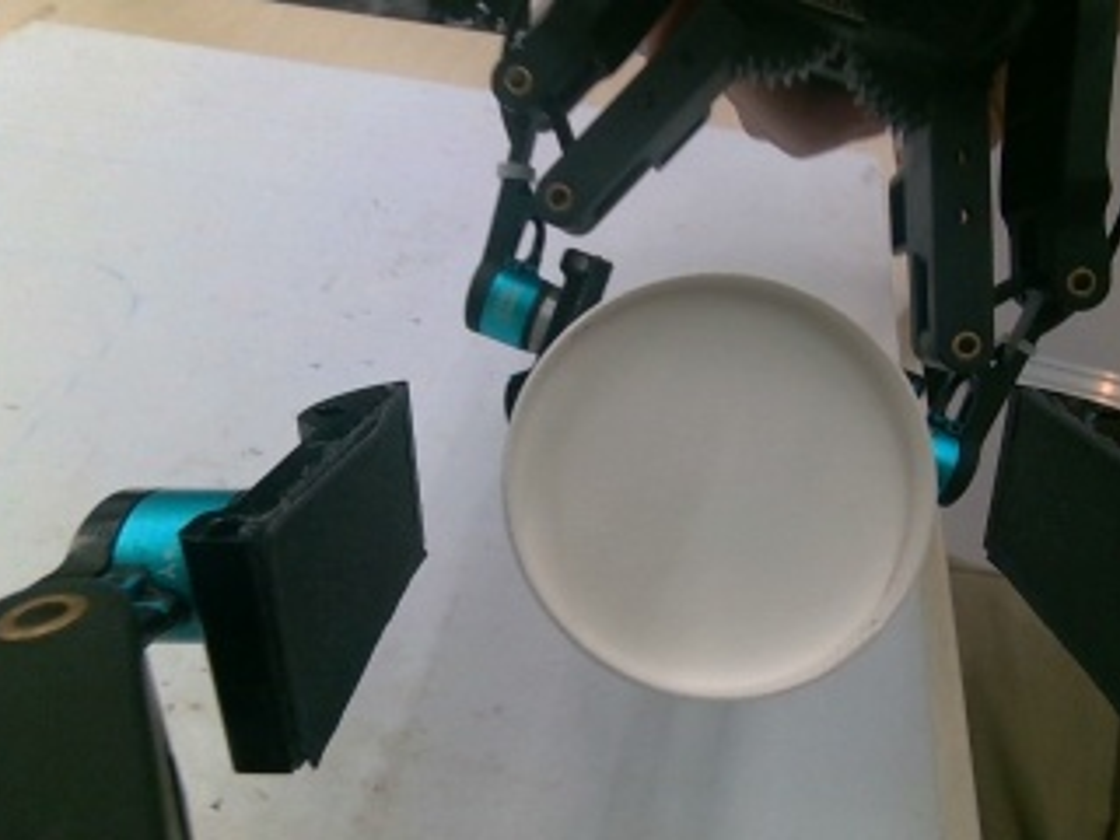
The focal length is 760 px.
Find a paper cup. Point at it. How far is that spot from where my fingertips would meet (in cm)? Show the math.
Where the fingertips would meet: at (702, 470), depth ~ 11.4 cm
Paper cup: at (722, 474), depth ~ 9.0 cm
Ahead = object depth - fingertip depth = 9.0 - 11.4 = -2.4 cm
Right of the fingertips ~ 0.1 cm
Down from the fingertips ~ -0.1 cm
Straight-line distance = sqrt(ahead**2 + right**2 + down**2) = sqrt((-2.4)**2 + 0.1**2 + (-0.1)**2) = 2.4 cm
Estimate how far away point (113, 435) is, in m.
0.26
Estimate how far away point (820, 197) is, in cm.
39.1
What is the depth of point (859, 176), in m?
0.41
